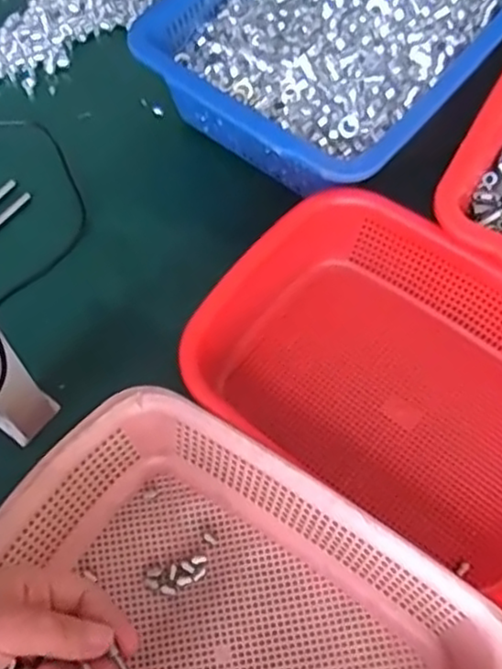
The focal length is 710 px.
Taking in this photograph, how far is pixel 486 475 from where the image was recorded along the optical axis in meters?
0.506

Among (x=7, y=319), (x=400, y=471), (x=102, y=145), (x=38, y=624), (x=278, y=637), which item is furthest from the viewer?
(x=102, y=145)

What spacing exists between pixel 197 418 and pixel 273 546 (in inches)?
4.32

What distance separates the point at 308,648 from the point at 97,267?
337 millimetres

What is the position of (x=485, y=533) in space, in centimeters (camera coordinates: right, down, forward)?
(15.8, 13.6, 49.0)

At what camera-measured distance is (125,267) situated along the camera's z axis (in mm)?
595

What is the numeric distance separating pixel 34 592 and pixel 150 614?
0.149 meters

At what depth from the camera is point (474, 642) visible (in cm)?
39.8

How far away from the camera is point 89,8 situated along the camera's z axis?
709 millimetres

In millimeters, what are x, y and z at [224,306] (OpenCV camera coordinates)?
(-19, -19, 495)

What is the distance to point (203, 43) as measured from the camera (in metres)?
0.604

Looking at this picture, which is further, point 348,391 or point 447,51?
point 447,51

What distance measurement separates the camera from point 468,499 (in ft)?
1.641

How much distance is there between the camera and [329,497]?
0.419m

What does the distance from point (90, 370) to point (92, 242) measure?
0.122m

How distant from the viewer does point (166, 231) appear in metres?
0.618

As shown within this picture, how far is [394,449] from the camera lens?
51.6 cm

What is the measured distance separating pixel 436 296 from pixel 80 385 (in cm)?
27.9

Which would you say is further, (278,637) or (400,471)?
(400,471)

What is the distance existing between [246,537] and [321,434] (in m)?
0.097

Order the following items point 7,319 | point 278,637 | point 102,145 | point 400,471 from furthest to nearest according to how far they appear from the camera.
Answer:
point 102,145, point 7,319, point 400,471, point 278,637

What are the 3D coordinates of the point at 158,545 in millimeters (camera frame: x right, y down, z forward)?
(-64, 145, 478)
